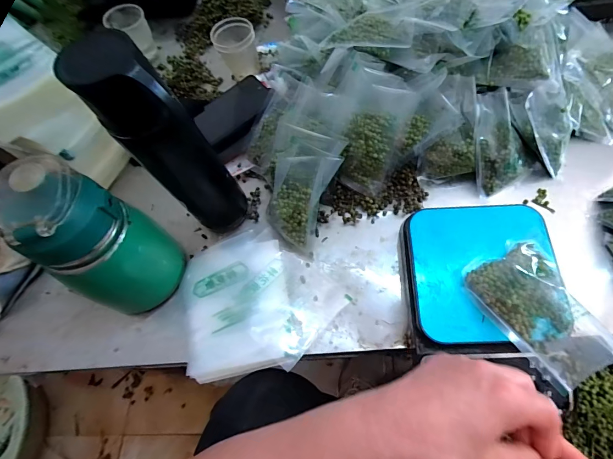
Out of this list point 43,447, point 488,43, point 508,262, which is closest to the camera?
point 508,262

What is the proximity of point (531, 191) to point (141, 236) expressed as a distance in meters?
0.476

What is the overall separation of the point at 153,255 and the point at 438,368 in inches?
13.22

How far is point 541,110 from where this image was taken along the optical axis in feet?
1.295

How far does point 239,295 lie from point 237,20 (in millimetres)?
413

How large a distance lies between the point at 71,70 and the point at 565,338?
1.525 feet

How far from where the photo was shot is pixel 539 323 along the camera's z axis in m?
0.313

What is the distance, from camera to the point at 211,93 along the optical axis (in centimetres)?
59.4

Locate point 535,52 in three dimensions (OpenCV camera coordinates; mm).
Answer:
(254, -196, 366)

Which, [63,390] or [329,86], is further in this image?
[63,390]

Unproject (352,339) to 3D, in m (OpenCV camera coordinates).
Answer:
(0.054, 0.125, 0.396)

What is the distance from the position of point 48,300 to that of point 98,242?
0.199 m

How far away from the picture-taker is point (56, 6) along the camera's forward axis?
29.70 inches

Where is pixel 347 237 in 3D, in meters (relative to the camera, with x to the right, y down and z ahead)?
(0.055, 0.010, 0.446)

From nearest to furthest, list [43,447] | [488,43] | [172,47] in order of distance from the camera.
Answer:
[488,43] < [172,47] < [43,447]

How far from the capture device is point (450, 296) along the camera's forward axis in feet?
1.127

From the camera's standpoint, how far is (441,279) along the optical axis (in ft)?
1.152

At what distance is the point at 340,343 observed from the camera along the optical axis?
1.302 feet

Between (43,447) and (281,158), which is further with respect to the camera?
(43,447)

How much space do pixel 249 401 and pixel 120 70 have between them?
0.301 m

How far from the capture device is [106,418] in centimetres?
86.6

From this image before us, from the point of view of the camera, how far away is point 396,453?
211 millimetres

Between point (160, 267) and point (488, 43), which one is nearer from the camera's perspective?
point (488, 43)
